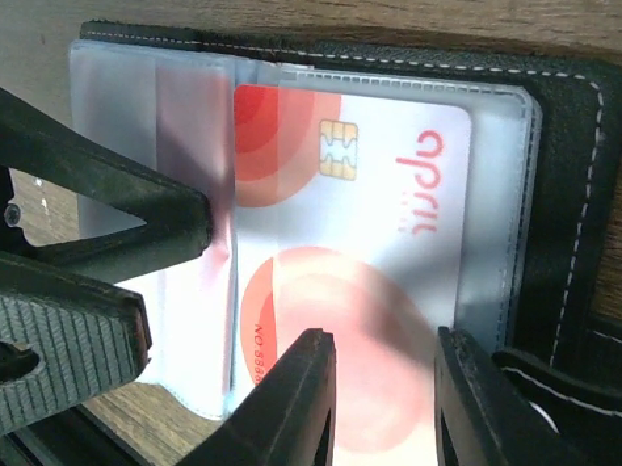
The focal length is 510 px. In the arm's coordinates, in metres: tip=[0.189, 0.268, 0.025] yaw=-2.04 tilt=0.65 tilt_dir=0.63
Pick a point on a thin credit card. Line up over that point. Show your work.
Thin credit card: pixel (352, 181)
Going straight down, the gripper lands at: (402, 348)
Error right in the picture ≈ -0.010 m
Error up in the picture ≈ 0.032 m
Picture right, in the arm's axes = (cos(yaw), sin(yaw)) = (cos(-2.04), sin(-2.04)) = (-0.452, -0.892)
Picture up, in the arm's axes = (-sin(yaw), cos(yaw)) = (0.892, -0.452)
Move = error right × picture right + error up × picture up = -0.010 × (-0.452, -0.892) + 0.032 × (0.892, -0.452) = (0.033, -0.006) m
Goal = tip + move = (0.189, 0.268) + (0.033, -0.006) = (0.222, 0.262) m
Length of the move = √(0.033² + (-0.006)²) = 0.034 m
Lined up before the move (within 0.02 m)? 0.034 ≥ 0.02, so no
